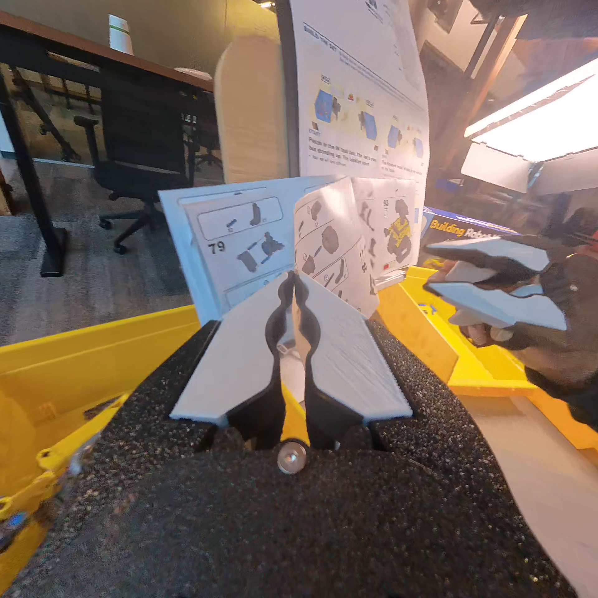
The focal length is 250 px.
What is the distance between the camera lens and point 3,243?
144.4 cm

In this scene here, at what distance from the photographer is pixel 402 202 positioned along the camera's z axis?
0.361m

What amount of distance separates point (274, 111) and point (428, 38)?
11.846ft

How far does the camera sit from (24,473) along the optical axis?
20.8cm

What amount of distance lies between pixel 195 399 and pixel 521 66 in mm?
1771

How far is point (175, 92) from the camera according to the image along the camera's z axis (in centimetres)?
115.6

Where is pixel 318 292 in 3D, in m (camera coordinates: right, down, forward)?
(0.009, -0.003, 0.113)

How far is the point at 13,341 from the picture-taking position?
3.335 ft

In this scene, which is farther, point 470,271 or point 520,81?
point 520,81

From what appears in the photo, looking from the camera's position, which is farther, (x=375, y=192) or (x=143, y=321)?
(x=375, y=192)

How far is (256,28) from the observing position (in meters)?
2.934

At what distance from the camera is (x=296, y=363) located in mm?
407

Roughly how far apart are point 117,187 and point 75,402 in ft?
5.487

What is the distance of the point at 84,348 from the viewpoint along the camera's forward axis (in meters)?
0.252

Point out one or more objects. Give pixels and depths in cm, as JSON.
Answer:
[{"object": "booklet", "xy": [246, 239], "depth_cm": 19.8}, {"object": "hanging sheet", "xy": [359, 90], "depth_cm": 26.9}, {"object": "light panel", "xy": [537, 119], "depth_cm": 45.0}]

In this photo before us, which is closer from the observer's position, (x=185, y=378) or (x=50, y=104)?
(x=185, y=378)

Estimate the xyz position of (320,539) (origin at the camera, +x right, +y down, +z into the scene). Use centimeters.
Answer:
(0.4, 4.0, 4.2)

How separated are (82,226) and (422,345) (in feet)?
7.540
